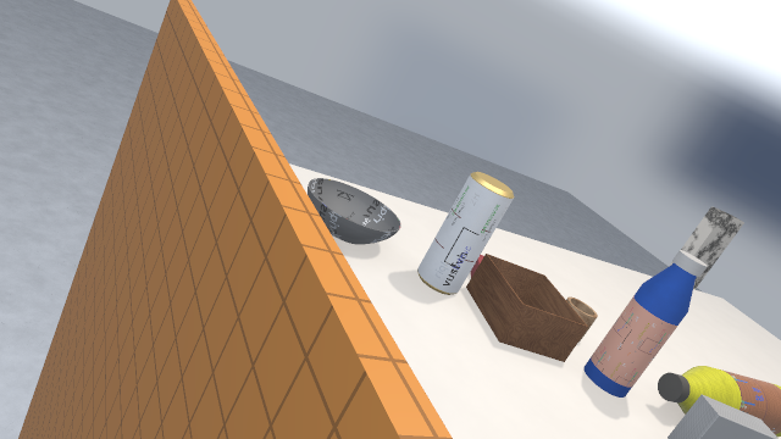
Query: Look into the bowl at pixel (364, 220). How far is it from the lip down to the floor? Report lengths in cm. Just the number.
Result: 3.1
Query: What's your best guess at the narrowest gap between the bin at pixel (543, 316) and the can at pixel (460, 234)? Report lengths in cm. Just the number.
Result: 2.1
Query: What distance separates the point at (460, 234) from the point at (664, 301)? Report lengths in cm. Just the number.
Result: 21.5
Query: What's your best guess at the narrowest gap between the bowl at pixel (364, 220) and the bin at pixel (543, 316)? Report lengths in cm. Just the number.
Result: 10.4
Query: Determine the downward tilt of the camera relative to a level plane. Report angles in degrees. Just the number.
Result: 18
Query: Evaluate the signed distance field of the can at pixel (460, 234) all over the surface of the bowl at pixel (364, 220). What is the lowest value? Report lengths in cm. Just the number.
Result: 3.9
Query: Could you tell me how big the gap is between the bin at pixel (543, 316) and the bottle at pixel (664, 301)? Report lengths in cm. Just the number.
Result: 2.5
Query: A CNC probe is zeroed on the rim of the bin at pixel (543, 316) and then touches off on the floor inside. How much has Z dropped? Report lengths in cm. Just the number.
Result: 4.7
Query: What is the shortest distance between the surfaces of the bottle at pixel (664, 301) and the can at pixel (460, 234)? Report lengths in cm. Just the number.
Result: 16.1
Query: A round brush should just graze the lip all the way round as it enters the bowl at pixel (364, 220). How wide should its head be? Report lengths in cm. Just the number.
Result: 11.4
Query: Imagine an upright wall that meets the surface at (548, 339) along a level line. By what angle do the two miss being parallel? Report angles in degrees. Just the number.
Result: 0
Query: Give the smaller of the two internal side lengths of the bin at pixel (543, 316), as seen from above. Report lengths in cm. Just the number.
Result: 8.5
